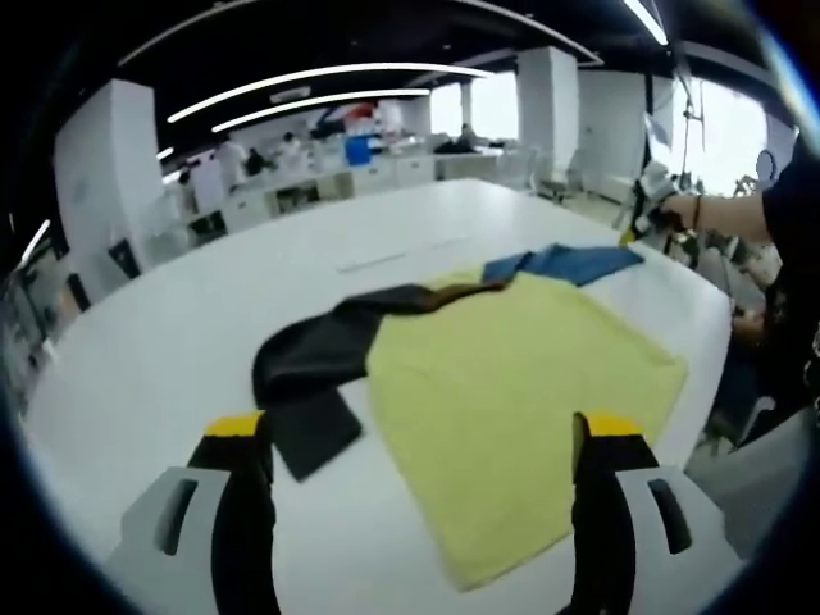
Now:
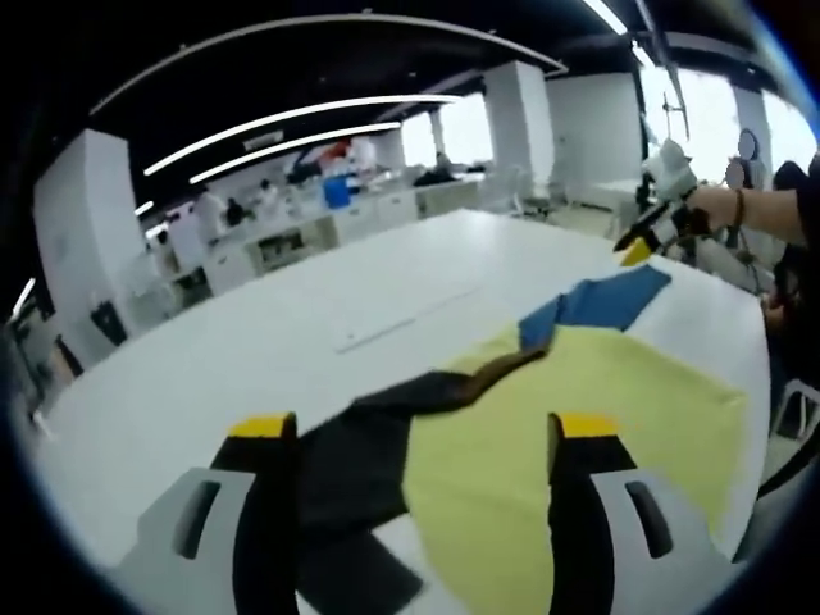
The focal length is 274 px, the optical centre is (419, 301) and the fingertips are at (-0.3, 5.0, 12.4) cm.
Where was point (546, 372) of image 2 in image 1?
[500, 301]
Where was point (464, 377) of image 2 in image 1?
[430, 292]
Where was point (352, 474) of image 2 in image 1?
[332, 347]
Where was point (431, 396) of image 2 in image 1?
[403, 300]
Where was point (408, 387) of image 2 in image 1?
[390, 292]
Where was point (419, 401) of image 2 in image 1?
[393, 301]
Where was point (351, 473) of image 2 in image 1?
[332, 346]
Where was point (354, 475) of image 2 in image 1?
[333, 348]
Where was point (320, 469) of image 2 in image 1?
[309, 343]
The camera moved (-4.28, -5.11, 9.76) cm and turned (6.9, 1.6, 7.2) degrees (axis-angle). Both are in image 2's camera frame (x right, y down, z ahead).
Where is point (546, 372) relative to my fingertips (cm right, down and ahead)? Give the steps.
Same point in image 1: (500, 301)
Lens distortion: too large to triangulate
Depth ~ 28.5 cm
Right of the camera ~ 14.7 cm
Down from the camera ~ 8.3 cm
Offset = (right, down, depth) - fingertips = (14.7, 8.3, 28.5) - (-0.3, 5.0, 12.4) = (15.0, 3.3, 16.1) cm
Would closing now pinch that exact spot? no
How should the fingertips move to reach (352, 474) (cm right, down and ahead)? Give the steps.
Same point in image 1: (332, 347)
Lens distortion: too large to triangulate
Depth ~ 20.9 cm
Right of the camera ~ -6.1 cm
Down from the camera ~ 16.0 cm
Offset = (right, down, depth) - fingertips = (-6.1, 16.0, 20.9) - (-0.3, 5.0, 12.4) = (-5.8, 11.0, 8.5) cm
Would closing now pinch that exact spot? no
